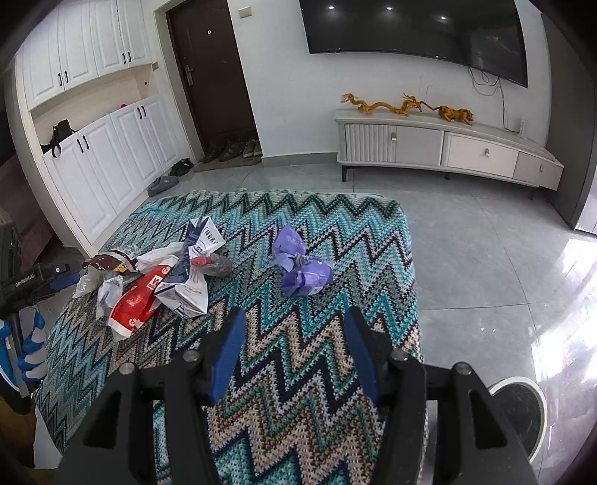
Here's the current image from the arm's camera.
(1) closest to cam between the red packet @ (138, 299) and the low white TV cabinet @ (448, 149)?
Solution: The red packet, by the look of it.
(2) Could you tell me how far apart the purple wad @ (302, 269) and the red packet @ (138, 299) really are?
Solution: About 198 millimeters apart.
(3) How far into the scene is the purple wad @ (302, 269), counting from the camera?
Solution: I'd say 216 millimeters.
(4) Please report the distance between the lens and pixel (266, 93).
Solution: Looks like 1274 millimeters.
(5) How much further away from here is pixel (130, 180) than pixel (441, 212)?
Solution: Something like 543 millimeters.
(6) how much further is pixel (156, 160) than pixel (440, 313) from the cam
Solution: About 1184 millimeters further away.
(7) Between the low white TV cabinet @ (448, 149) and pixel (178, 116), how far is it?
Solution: It's about 2376 millimeters.
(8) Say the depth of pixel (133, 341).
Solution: That's 220 millimeters.
